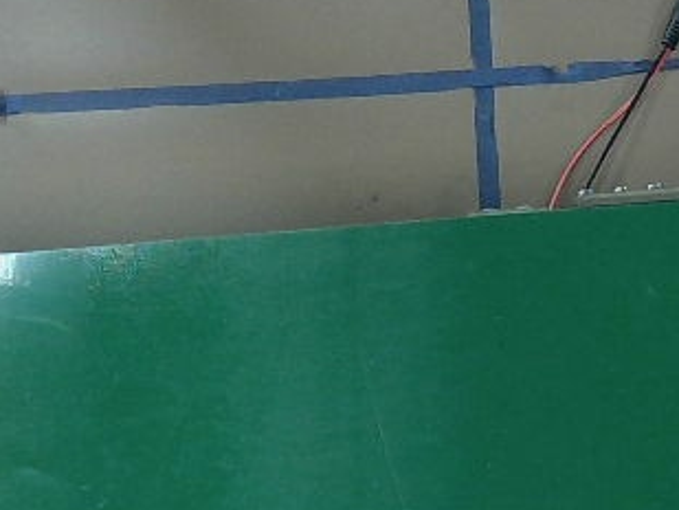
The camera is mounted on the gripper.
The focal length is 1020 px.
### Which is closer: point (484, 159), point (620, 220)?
Point (620, 220).

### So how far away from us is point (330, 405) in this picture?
About 407 millimetres.

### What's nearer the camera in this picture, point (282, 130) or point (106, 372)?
Point (106, 372).

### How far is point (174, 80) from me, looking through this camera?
About 521 millimetres.

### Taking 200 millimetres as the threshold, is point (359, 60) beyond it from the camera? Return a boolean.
True

